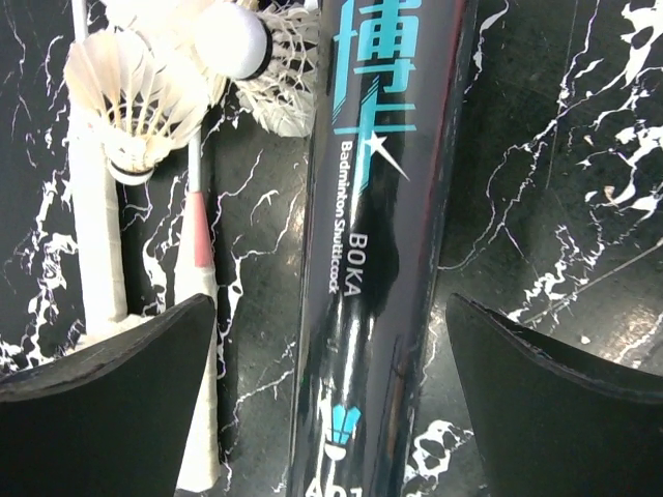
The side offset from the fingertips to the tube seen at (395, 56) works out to 1 inch right.
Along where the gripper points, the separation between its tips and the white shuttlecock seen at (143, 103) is 4 inches.
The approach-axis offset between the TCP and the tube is 3 inches.
